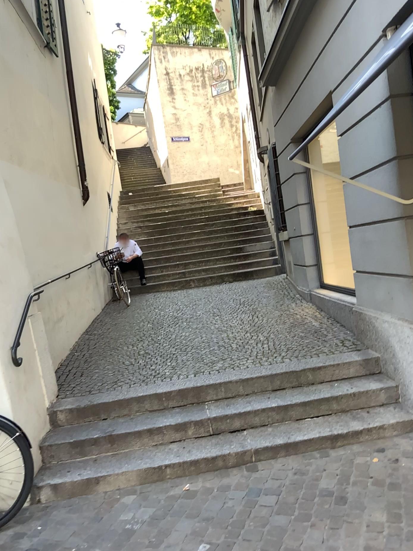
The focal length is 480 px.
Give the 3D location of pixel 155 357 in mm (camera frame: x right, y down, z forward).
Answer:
(-499, 809, 4687)

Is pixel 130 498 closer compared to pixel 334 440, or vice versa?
pixel 130 498

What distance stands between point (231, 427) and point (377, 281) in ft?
5.23

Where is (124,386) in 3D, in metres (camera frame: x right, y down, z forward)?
(-0.68, 0.93, 3.98)

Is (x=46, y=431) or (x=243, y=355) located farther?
(x=243, y=355)

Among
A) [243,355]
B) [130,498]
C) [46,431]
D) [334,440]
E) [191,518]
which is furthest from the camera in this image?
[243,355]

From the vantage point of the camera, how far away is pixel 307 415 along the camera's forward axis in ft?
11.7

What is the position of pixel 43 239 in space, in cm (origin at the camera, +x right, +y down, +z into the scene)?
(-166, -37, 485)

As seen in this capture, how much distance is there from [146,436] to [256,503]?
107 cm

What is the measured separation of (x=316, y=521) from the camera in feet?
8.19

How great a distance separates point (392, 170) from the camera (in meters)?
3.32

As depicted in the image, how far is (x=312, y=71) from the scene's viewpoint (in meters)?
4.61

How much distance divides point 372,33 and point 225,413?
2.85 meters

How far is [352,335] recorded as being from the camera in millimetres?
4556

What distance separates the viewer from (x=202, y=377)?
12.9 feet

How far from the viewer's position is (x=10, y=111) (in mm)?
4486

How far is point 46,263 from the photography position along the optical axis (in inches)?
188

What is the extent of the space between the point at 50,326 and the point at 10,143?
5.68ft

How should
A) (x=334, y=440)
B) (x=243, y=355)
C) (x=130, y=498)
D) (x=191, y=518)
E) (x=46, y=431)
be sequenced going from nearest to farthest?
(x=191, y=518) → (x=130, y=498) → (x=334, y=440) → (x=46, y=431) → (x=243, y=355)

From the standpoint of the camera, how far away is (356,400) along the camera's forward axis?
363cm

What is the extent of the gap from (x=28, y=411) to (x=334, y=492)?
2.11 metres

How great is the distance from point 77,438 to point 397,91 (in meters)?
3.28
